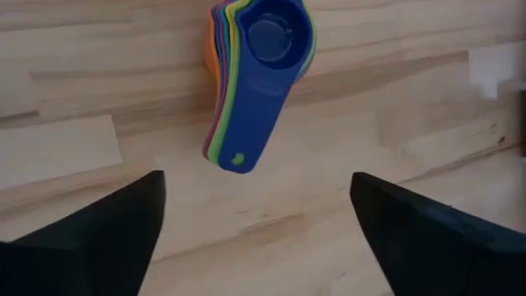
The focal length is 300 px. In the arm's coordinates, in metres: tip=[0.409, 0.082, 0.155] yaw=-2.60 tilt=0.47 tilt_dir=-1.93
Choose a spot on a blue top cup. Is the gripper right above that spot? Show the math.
Blue top cup: at (266, 44)
Spot straight below the gripper: (181, 147)
Offset right in the picture ≈ 0.050 m
Offset up in the picture ≈ 0.080 m
Picture right, in the arm's axes = (cos(yaw), sin(yaw)) = (cos(-2.60), sin(-2.60)) = (-0.857, -0.516)
Picture up, in the arm's axes = (-sin(yaw), cos(yaw)) = (0.516, -0.857)
Move = offset right × picture right + offset up × picture up = 0.050 × (-0.857, -0.516) + 0.080 × (0.516, -0.857) = (-0.002, -0.094) m
New position = tip + move = (0.409, 0.082) + (-0.002, -0.094) = (0.407, -0.012) m
Distance to move = √((-0.002)² + (-0.094)²) = 0.094 m
Lined up (within 0.02 m)? 0.094 ≥ 0.02, so no
